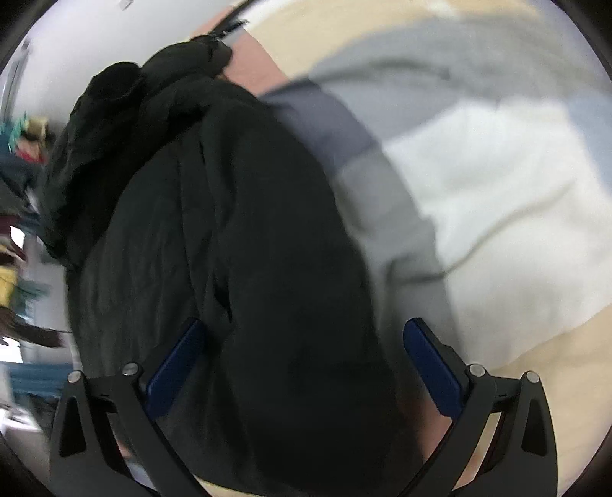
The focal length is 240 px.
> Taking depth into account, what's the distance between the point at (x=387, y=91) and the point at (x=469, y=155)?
Approx. 7.0 centimetres.
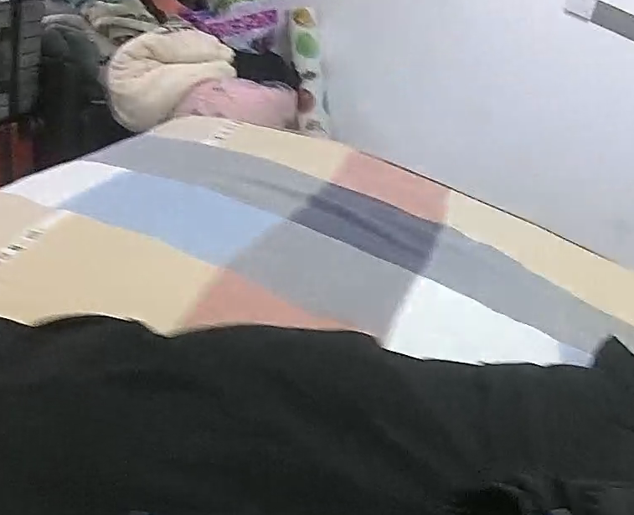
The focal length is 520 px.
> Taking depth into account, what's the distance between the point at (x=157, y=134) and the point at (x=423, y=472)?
Approx. 80.3 centimetres.
